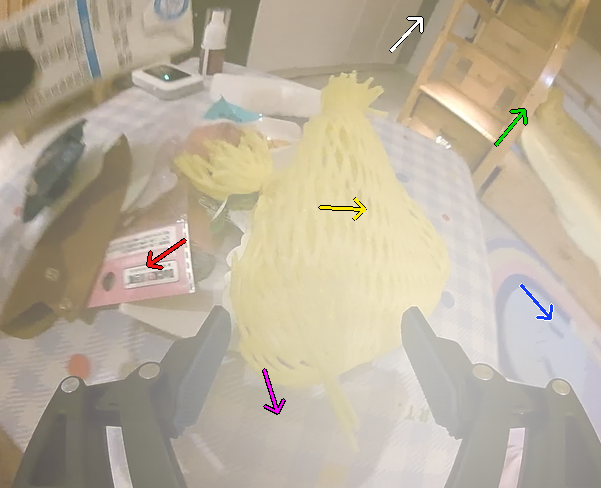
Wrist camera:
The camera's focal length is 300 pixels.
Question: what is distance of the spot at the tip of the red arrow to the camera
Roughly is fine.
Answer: approximately 126 mm

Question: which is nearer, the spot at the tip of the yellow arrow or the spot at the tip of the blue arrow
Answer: the spot at the tip of the yellow arrow

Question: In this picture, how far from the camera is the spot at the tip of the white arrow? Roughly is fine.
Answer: approximately 1735 mm

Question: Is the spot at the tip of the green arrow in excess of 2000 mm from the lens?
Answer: no

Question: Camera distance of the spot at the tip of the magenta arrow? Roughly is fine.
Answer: approximately 129 mm

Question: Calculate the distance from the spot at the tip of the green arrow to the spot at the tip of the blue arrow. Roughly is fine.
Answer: approximately 811 mm

